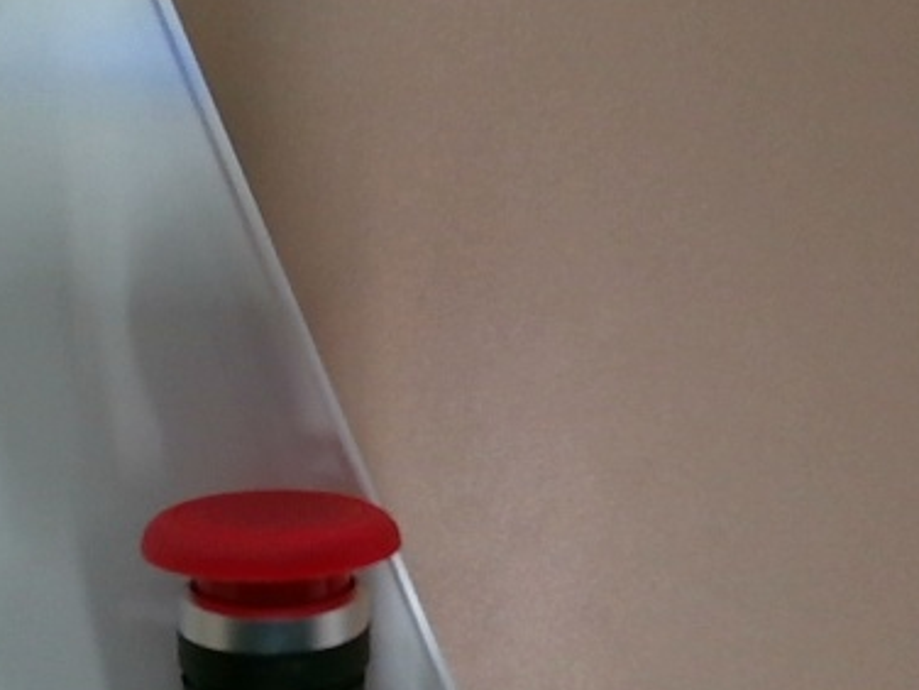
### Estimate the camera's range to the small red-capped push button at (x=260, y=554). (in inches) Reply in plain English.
The camera is separated from the small red-capped push button at (x=260, y=554) by 5.3 in.

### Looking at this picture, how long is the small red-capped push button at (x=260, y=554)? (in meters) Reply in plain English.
Measured end to end, the small red-capped push button at (x=260, y=554) is approximately 0.036 m.

